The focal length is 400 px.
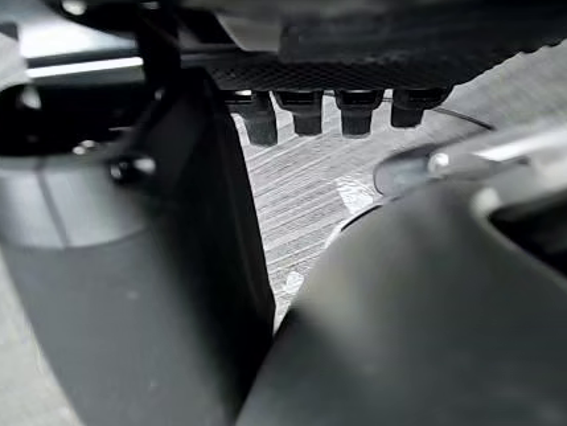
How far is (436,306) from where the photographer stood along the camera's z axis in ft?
0.240

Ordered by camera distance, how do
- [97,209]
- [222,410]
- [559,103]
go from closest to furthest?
[97,209] < [222,410] < [559,103]

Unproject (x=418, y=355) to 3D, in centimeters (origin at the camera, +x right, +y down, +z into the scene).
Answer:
(2.2, 2.3, 6.4)

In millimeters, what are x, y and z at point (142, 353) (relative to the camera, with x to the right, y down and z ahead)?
(-22, 22, 67)

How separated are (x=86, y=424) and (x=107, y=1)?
0.244ft

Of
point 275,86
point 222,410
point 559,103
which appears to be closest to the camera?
point 222,410

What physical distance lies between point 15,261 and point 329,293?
55 millimetres

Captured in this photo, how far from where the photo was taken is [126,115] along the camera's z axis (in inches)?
2.40

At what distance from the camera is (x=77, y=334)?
0.066 meters

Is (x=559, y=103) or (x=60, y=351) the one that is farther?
(x=559, y=103)

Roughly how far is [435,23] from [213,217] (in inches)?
1.68

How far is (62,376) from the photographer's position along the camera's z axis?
73mm

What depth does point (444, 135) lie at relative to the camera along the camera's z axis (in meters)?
0.579

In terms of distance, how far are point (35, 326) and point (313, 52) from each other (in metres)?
0.061

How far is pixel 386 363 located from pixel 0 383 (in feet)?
3.591

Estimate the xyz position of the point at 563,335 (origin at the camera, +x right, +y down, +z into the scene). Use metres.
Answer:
(0.048, 0.021, 0.064)

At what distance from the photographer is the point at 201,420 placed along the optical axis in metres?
0.074

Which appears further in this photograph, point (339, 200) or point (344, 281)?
point (339, 200)

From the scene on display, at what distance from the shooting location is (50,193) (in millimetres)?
52

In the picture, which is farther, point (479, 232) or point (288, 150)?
point (288, 150)

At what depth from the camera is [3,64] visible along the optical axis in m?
0.790

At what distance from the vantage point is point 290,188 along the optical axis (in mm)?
666
